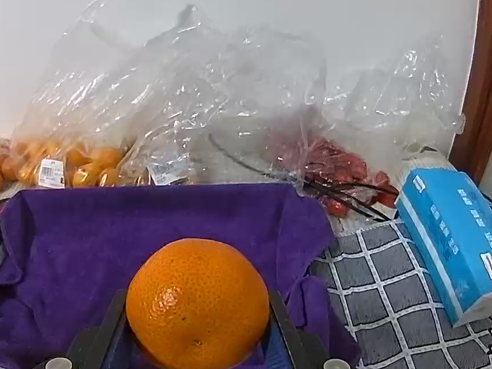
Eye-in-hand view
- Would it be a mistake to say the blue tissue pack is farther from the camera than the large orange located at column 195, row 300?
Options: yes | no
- no
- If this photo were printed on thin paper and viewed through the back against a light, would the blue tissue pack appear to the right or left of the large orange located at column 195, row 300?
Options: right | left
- left
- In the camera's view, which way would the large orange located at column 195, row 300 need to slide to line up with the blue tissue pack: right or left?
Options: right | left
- right
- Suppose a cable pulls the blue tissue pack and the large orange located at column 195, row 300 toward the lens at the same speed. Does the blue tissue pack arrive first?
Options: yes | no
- no
